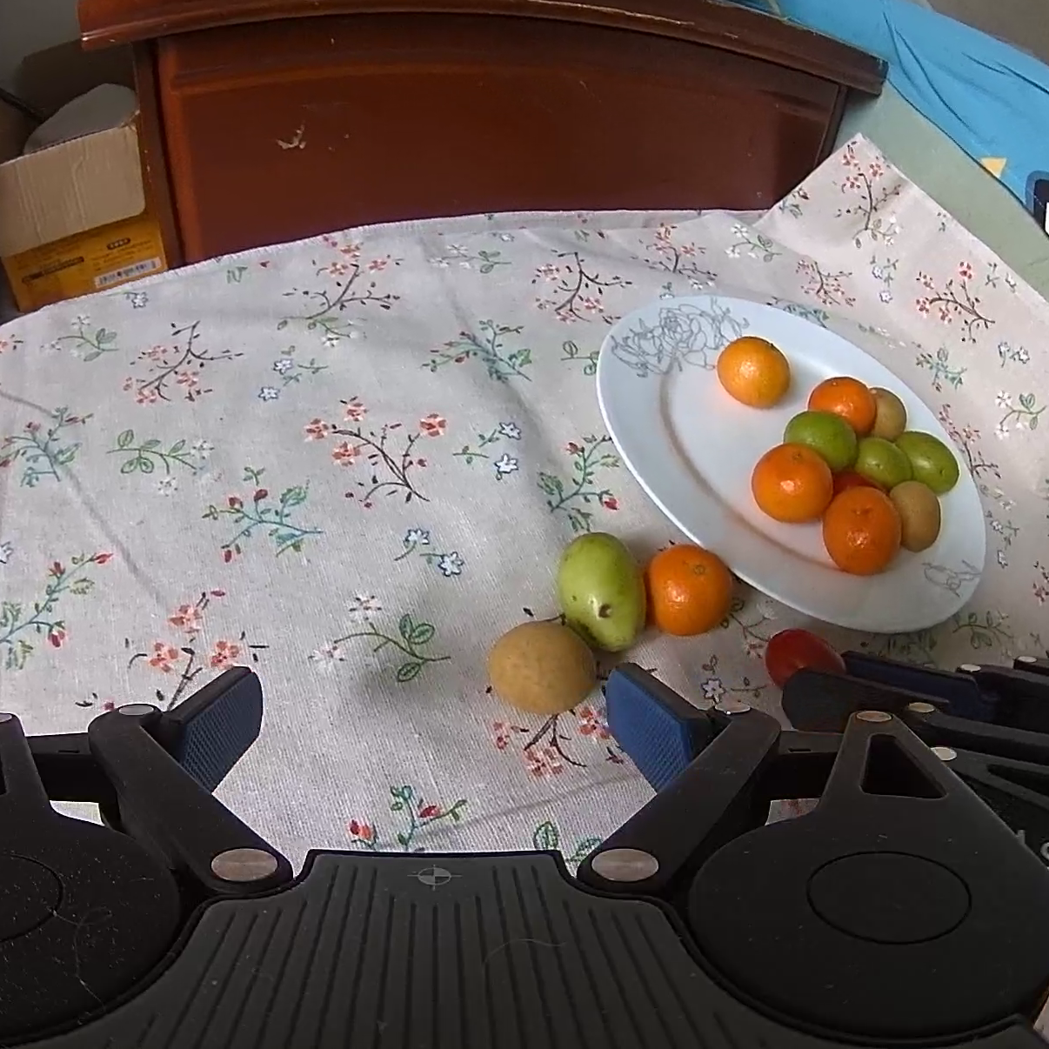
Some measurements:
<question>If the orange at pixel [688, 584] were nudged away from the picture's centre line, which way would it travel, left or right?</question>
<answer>right</answer>
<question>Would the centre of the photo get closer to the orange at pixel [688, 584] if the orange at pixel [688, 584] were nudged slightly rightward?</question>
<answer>no</answer>
